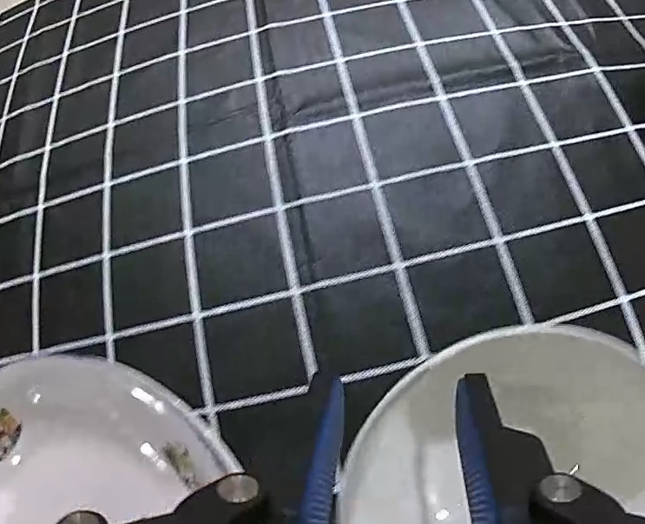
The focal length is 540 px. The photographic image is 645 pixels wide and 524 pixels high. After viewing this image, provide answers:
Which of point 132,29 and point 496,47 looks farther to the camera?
point 132,29

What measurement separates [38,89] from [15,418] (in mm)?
248

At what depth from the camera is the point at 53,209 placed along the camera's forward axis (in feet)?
0.96

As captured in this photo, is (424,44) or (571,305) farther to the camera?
(424,44)

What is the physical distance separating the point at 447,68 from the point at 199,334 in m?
0.20

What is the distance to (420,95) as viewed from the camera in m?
0.29

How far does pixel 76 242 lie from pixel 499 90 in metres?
0.26

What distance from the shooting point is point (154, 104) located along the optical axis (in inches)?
12.40

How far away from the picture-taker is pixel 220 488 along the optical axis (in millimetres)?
80

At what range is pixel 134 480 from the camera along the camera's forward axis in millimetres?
203

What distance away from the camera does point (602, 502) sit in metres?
0.07

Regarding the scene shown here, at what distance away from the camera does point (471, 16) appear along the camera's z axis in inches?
12.21

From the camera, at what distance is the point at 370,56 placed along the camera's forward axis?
30.5cm

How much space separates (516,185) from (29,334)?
0.905ft

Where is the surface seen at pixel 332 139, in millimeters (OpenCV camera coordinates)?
(5, -66, 283)

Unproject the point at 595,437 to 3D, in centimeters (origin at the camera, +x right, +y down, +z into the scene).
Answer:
(8.8, 5.9, 15.2)

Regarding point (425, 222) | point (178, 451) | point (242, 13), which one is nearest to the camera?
point (178, 451)

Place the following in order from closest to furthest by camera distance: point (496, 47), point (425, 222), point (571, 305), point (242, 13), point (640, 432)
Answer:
point (640, 432)
point (571, 305)
point (425, 222)
point (496, 47)
point (242, 13)

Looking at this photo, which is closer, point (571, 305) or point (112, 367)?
point (112, 367)

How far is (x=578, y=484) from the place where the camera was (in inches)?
2.85

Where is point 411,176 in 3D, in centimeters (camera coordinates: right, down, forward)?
(4.5, -4.3, 26.7)

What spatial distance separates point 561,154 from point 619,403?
16.0 centimetres

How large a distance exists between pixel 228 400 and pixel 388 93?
0.19 meters
